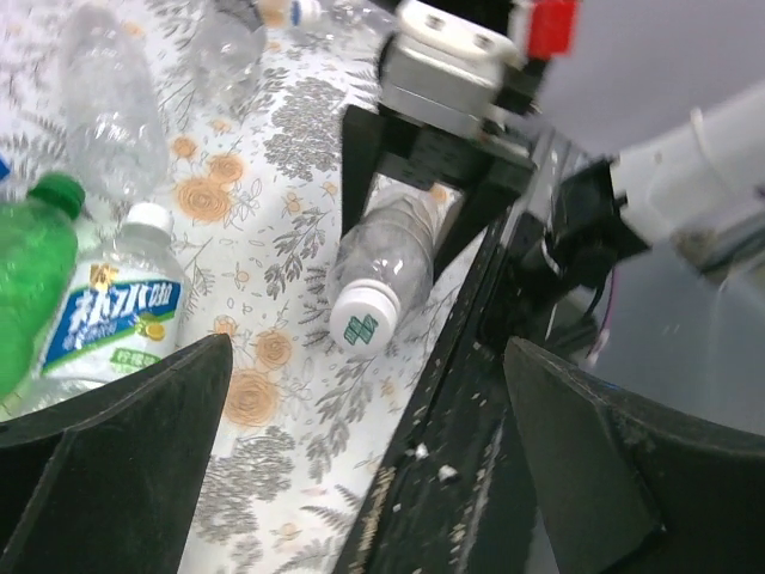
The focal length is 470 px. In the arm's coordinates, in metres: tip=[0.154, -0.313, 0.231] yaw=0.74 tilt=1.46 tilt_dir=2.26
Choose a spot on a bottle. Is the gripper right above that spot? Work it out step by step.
Bottle: at (115, 138)
Spot straight below the gripper: (249, 473)
Offset right in the image ≈ -0.128 m
Offset up in the image ≈ 0.180 m
Image right, in the arm's axes = (cos(yaw), sin(yaw)) = (cos(0.74), sin(0.74)) = (0.738, 0.674)
Image up, in the arm's axes = (-sin(yaw), cos(yaw)) = (-0.674, 0.738)
Move = offset right × image right + offset up × image up = -0.128 × (0.738, 0.674) + 0.180 × (-0.674, 0.738) = (-0.216, 0.047) m
New position = tip + move = (0.154, -0.313) + (-0.216, 0.047) = (-0.062, -0.266) m
Distance to move = √((-0.216)² + 0.047²) = 0.221 m
Lined up (within 0.02 m)? 0.221 ≥ 0.02, so no
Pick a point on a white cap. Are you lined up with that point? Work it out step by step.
White cap: at (367, 307)
Spot straight below the gripper: (249, 473)
Offset right in the image ≈ 0.015 m
Offset up in the image ≈ 0.038 m
Image right, in the arm's axes = (cos(yaw), sin(yaw)) = (cos(0.74), sin(0.74)) = (0.738, 0.674)
Image up, in the arm's axes = (-sin(yaw), cos(yaw)) = (-0.674, 0.738)
Move = offset right × image right + offset up × image up = 0.015 × (0.738, 0.674) + 0.038 × (-0.674, 0.738) = (-0.015, 0.038) m
New position = tip + move = (0.154, -0.313) + (-0.015, 0.038) = (0.139, -0.275) m
Distance to move = √((-0.015)² + 0.038²) = 0.041 m
Lined up (within 0.02 m)? 0.041 ≥ 0.02, so no
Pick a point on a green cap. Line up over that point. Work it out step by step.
Green cap: at (56, 188)
Spot straight below the gripper: (249, 473)
Offset right in the image ≈ -0.160 m
Offset up in the image ≈ 0.160 m
Image right, in the arm's axes = (cos(yaw), sin(yaw)) = (cos(0.74), sin(0.74)) = (0.738, 0.674)
Image up, in the arm's axes = (-sin(yaw), cos(yaw)) = (-0.674, 0.738)
Move = offset right × image right + offset up × image up = -0.160 × (0.738, 0.674) + 0.160 × (-0.674, 0.738) = (-0.226, 0.010) m
New position = tip + move = (0.154, -0.313) + (-0.226, 0.010) = (-0.072, -0.303) m
Distance to move = √((-0.226)² + 0.010²) = 0.226 m
Lined up before the move (within 0.02 m)? 0.226 ≥ 0.02, so no
